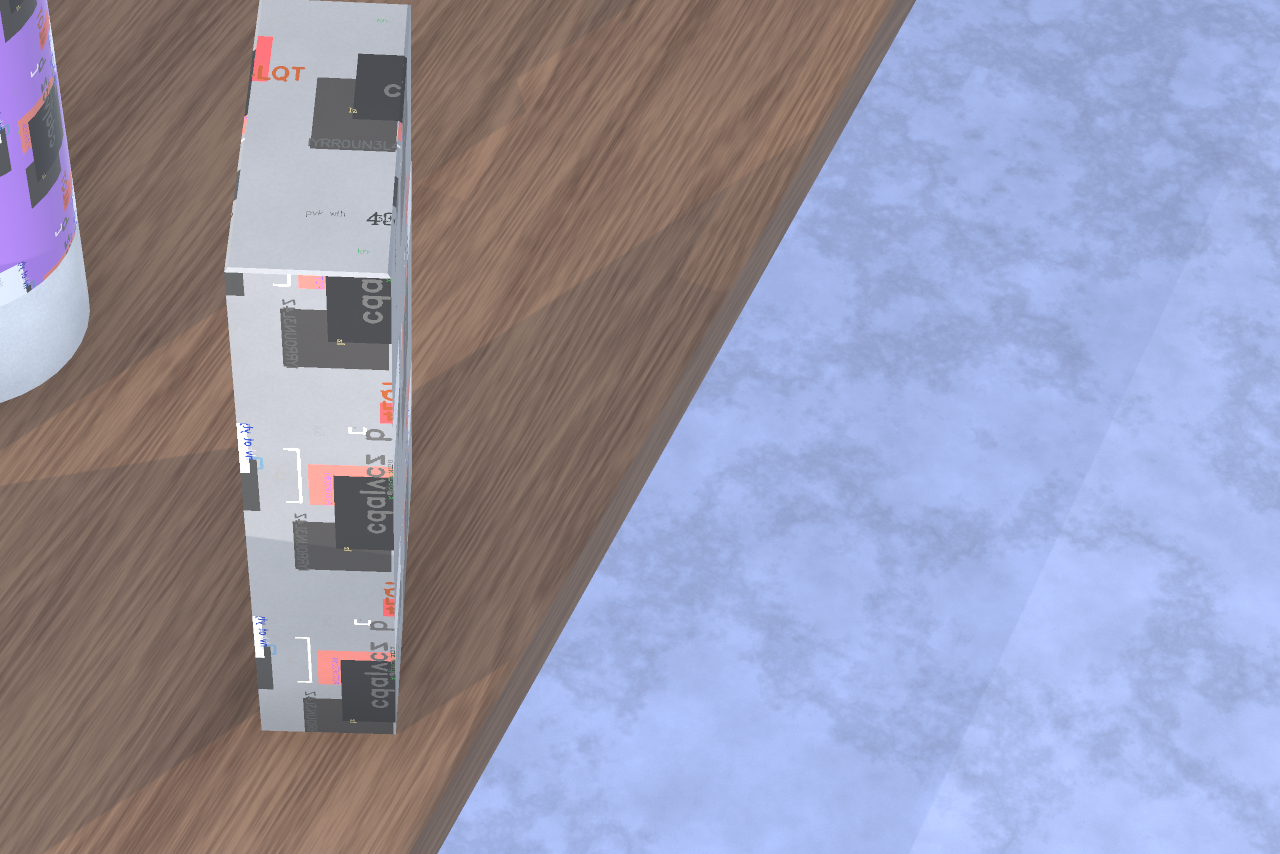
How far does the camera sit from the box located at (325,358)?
586 millimeters
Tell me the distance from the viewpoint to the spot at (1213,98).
2293 millimeters
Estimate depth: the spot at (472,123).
862 millimeters
